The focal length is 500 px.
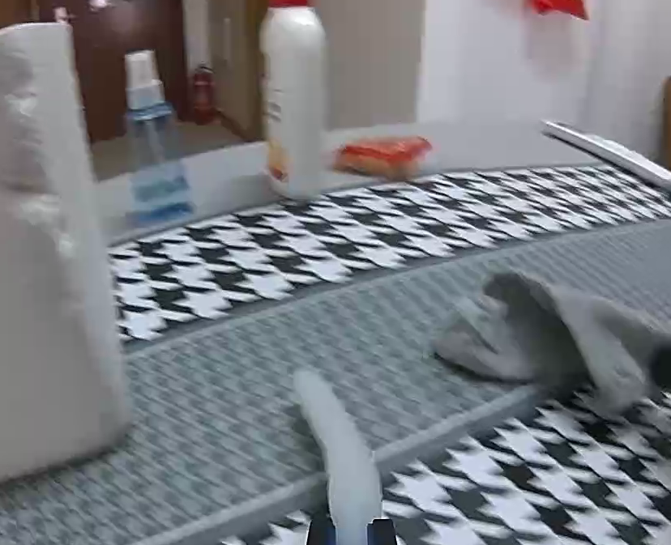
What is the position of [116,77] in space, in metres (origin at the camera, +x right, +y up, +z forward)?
(-1.569, 1.533, 3.251)

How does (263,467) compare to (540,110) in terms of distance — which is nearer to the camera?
(263,467)

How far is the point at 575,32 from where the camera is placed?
1503mm

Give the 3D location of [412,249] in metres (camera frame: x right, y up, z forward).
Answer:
(0.048, 0.015, 0.314)

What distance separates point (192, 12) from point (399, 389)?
383.1cm

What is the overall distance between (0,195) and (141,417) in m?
0.117

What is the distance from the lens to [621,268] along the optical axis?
310 mm

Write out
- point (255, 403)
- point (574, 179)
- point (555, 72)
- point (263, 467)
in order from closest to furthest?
point (263, 467), point (255, 403), point (574, 179), point (555, 72)

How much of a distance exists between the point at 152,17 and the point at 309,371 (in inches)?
148.62

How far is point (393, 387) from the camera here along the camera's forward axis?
0.210m

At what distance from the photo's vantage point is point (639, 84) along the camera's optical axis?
1.760 metres

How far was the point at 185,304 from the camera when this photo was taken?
26.5 cm

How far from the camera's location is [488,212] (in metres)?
0.369

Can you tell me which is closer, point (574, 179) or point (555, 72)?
point (574, 179)

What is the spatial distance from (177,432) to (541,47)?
1.733 meters

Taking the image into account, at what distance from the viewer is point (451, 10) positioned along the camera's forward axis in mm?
1309

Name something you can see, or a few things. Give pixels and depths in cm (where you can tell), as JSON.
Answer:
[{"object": "grey cloth", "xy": [532, 337], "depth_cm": 21.4}, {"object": "red snack packet", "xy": [382, 155], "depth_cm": 41.5}, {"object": "white foam tube", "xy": [342, 454]}]

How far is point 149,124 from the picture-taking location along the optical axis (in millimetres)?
324
